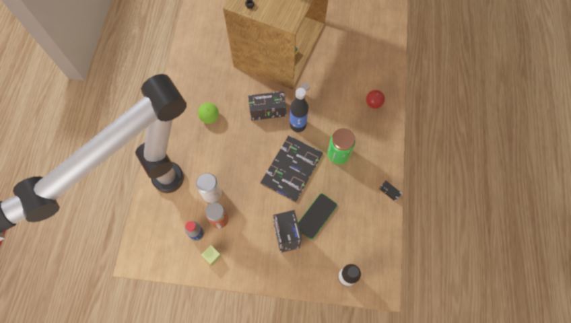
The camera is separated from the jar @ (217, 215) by 1.3 m.
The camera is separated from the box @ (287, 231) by 1.3 m.
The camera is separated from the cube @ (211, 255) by 1.3 m.
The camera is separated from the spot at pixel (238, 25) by 1.4 m.
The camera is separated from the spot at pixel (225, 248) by 1.4 m.
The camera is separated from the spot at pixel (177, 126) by 1.6 m.
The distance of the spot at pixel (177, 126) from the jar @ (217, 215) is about 0.4 m.
